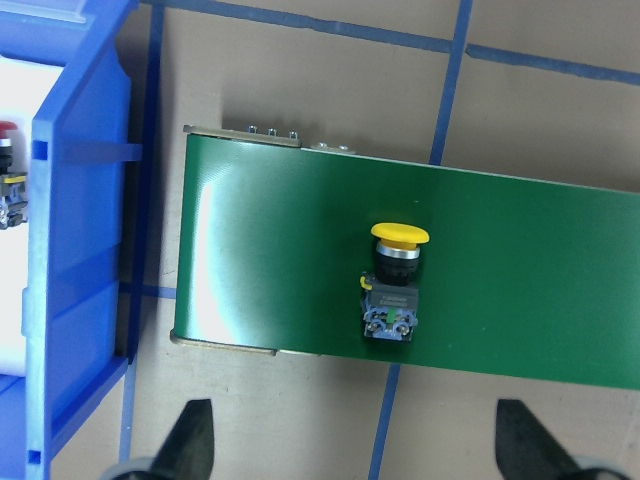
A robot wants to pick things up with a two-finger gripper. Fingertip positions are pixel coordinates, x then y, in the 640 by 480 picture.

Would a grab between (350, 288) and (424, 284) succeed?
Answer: Yes

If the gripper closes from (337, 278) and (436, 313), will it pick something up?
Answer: Yes

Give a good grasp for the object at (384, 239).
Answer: [[346, 275], [429, 286]]

